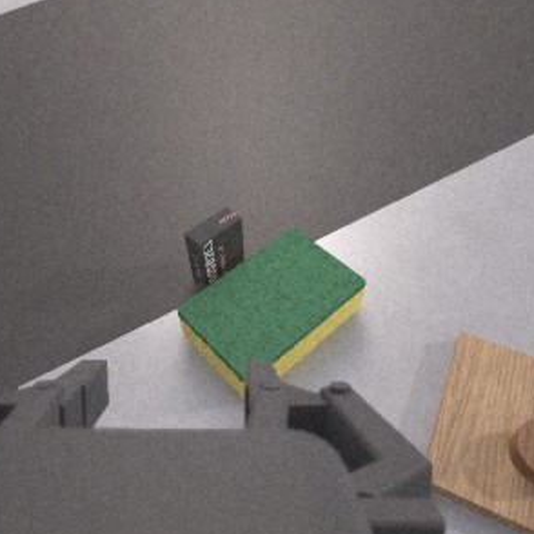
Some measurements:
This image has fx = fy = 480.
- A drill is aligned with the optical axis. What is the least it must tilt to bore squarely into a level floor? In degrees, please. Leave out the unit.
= 39
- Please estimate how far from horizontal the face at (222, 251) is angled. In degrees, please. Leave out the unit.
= 90
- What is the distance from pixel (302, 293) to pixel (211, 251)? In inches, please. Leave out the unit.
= 2.7
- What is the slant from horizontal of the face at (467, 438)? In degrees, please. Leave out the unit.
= 0
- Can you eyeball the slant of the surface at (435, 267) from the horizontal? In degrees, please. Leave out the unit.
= 0
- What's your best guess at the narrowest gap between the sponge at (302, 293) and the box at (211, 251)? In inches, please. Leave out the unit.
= 0.6
